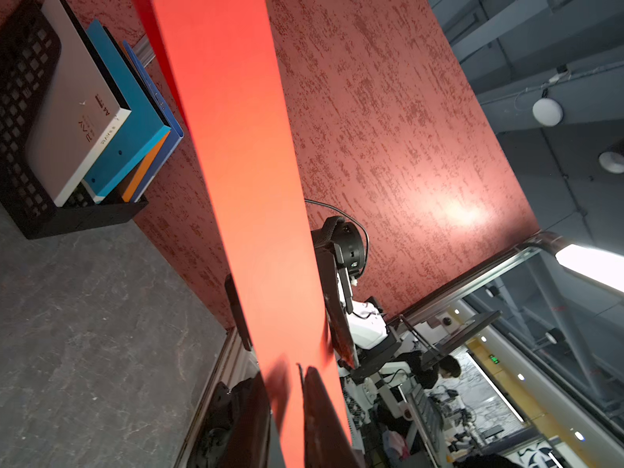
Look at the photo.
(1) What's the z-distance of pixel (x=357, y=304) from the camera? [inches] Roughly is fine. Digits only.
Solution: 18
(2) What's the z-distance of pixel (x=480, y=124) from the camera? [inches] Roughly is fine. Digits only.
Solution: 29
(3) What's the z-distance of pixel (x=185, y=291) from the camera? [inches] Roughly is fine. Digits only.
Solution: 29
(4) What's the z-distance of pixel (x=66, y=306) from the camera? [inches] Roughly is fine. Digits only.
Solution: 17
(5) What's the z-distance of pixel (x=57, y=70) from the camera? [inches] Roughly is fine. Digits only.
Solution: 15
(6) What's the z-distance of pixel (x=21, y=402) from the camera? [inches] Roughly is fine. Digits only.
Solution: 13
